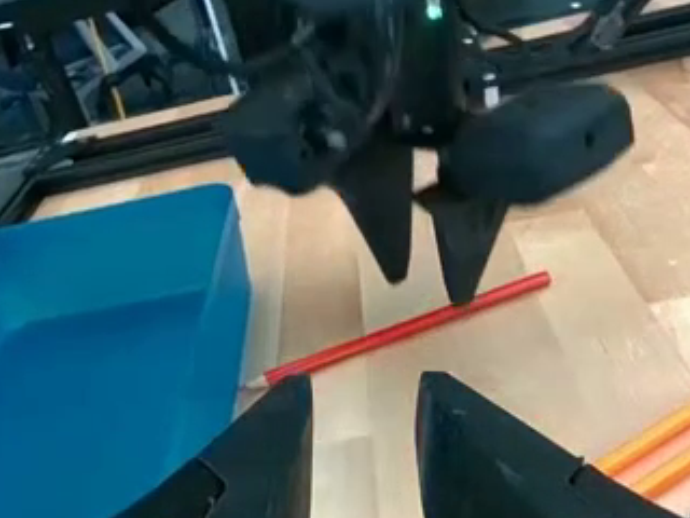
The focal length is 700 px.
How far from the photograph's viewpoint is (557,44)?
603 millimetres

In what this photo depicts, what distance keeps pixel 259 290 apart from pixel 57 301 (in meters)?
0.136

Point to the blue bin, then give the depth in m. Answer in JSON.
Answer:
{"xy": [20, 374], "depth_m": 0.403}

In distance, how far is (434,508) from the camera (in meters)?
0.093

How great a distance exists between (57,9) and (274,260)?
0.669m

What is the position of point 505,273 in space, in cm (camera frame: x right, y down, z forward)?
(8.8, 0.8, 39.2)

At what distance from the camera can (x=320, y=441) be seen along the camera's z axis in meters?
0.313

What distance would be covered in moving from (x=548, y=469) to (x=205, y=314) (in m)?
0.237

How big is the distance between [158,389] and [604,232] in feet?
0.869

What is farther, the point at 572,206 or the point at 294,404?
the point at 572,206

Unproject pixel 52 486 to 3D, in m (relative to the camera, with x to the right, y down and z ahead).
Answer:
(-0.139, 0.108, 0.320)

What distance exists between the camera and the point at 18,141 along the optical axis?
3.297 meters

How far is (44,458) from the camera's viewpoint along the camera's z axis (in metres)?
0.337

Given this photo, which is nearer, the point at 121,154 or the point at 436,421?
the point at 436,421

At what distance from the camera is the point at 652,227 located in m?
0.402

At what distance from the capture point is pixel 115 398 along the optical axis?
36.8cm

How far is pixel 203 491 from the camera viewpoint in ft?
0.213

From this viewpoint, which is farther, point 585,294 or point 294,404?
point 585,294
